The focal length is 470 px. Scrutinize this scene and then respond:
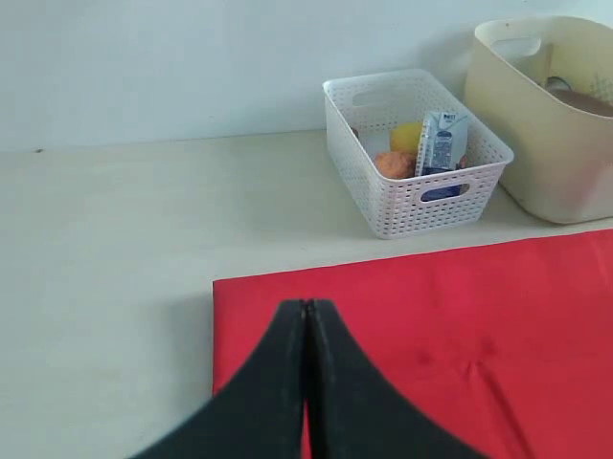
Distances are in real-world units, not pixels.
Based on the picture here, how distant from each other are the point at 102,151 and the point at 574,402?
59.2 centimetres

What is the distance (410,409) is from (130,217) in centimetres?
51.0

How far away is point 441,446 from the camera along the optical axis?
6.1cm

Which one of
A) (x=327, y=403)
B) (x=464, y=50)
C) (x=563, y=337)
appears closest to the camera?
(x=327, y=403)

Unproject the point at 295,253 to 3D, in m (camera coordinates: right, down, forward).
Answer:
(-0.010, 0.048, 0.493)

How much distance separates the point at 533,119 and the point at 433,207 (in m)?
0.14

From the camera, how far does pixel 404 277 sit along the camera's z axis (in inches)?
17.52

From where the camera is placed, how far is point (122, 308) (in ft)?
1.45

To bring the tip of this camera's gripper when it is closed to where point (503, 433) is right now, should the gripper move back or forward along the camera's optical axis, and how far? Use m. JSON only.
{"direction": "forward", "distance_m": 0.233}

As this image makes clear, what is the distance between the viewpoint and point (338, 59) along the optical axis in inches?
23.87

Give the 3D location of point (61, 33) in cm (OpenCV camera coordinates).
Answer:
(-27.3, -19.7, 53.6)

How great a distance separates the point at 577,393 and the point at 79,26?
60.5cm

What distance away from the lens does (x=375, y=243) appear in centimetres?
50.3

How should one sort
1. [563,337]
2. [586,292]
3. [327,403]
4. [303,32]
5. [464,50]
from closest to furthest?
[327,403] < [563,337] < [586,292] < [303,32] < [464,50]

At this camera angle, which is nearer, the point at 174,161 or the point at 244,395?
the point at 244,395

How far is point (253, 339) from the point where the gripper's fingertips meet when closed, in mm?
292

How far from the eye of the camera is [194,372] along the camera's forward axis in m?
0.39

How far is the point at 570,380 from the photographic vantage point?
38.3 centimetres

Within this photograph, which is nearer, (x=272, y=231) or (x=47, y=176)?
(x=272, y=231)

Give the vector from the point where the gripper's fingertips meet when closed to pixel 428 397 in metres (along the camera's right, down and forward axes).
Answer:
(0.095, 0.116, 0.253)

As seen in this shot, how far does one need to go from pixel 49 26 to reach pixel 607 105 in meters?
0.66

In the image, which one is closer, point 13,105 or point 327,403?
point 327,403

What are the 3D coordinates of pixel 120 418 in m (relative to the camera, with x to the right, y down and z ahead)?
(-0.141, 0.161, 0.365)

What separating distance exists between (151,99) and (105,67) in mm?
64

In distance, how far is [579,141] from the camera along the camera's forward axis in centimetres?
44.7

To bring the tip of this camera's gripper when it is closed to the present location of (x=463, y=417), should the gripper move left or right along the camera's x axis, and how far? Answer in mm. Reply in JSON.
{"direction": "right", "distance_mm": 119}

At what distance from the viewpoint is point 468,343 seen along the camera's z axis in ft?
1.33
